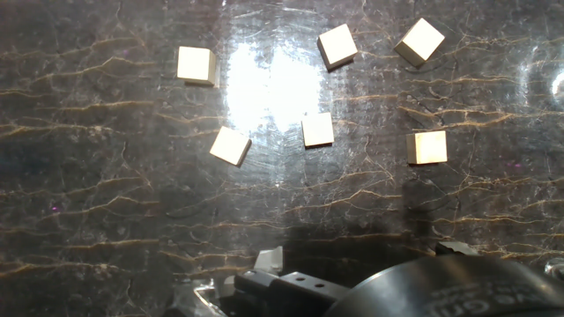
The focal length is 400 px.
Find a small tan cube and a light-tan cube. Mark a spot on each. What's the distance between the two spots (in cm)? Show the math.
Small tan cube: at (427, 142), depth: about 39.4 cm
Light-tan cube: at (196, 58), depth: about 39.3 cm
Gap in the image plane: about 24.2 cm
Depth gap = 39.4 - 39.3 = 0.1 cm
Distance = sqrt(gap in the image plane^2 + depth gap^2) = sqrt(24.2^2 + 0.1^2) = 24.2 cm
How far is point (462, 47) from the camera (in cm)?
42.1
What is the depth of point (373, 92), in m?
0.42
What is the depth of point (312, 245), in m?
0.43
